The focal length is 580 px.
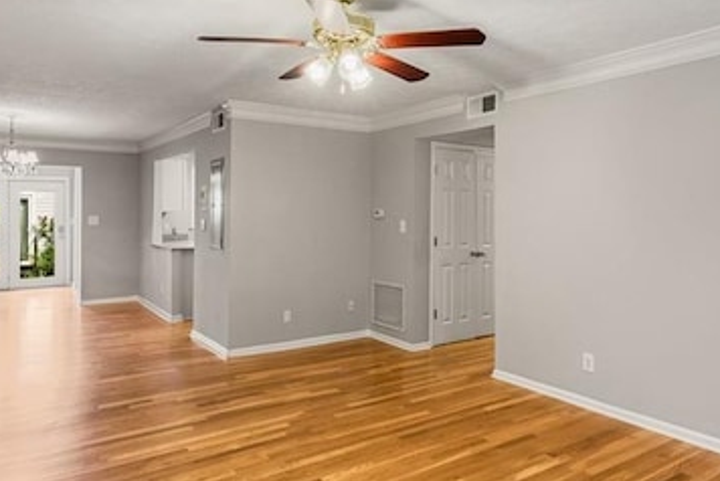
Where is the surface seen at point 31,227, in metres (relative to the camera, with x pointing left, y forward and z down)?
(5.78, 10.03, -0.26)

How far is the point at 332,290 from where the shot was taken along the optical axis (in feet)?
20.2

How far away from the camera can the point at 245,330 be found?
18.4 ft

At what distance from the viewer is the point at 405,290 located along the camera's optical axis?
5.94 m

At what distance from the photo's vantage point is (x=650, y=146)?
3753 millimetres

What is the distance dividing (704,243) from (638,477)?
1419 millimetres

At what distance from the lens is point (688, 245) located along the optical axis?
361 centimetres

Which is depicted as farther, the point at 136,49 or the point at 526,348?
the point at 526,348

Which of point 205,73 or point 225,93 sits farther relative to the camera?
point 225,93

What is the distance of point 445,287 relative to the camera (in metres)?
6.06

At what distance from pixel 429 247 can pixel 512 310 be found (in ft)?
4.44

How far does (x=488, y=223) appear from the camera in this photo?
6.39 meters

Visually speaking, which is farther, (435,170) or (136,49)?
(435,170)

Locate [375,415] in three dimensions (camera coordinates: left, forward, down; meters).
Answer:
(-0.10, 4.09, 1.19)

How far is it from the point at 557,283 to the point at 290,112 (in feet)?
9.75

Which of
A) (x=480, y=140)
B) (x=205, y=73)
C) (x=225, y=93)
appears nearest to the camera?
(x=205, y=73)

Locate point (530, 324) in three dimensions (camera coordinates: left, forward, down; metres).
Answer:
(-1.34, 4.64, 0.64)

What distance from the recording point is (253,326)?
5660 mm

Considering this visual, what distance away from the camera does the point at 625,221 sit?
3921mm

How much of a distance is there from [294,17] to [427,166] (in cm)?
307

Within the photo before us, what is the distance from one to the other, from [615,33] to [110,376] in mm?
4632

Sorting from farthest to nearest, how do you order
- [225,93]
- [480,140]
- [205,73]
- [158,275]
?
1. [158,275]
2. [480,140]
3. [225,93]
4. [205,73]

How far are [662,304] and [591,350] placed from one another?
2.12ft
